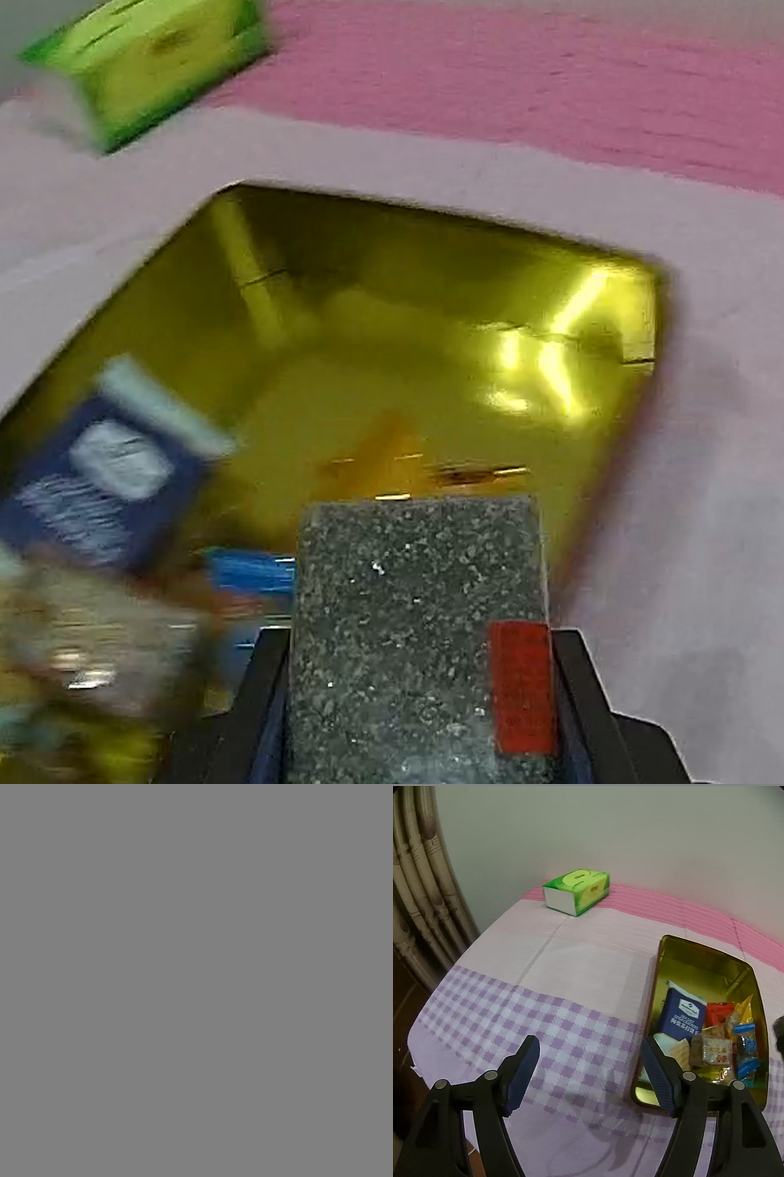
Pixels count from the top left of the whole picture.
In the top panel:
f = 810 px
Relative to the camera, is the dark speckled snack pack at pixel (418, 712) nearer than the gold tin at pixel (557, 317)?
=> yes
What is the distance between the dark speckled snack pack at pixel (418, 712) and the gold tin at pixel (557, 317), measured point to point, in centimeters?
=> Straight line: 18.9 cm.
What's the distance to the spot at pixel (326, 240) from the camera position, in centimeters?
=> The camera is 29.8 cm from the spot at pixel (326, 240).
Find the depth of the spot at pixel (776, 577). (in centimeters)
=> 20.8 cm from the camera.
Let me know the depth of the spot at pixel (539, 648). (in centimeters)
=> Close to 10.3 cm.
How far off is the spot at pixel (187, 525) from whoever took this picture, in centimeters?
=> The spot at pixel (187, 525) sits about 23.7 cm away.
What distance is the spot at pixel (98, 337) from the camera at, in centimeters?
=> 26.4 cm or so.
From this vantage point, how far off is the spot at pixel (145, 80), in centimeters?
=> Close to 43.6 cm.
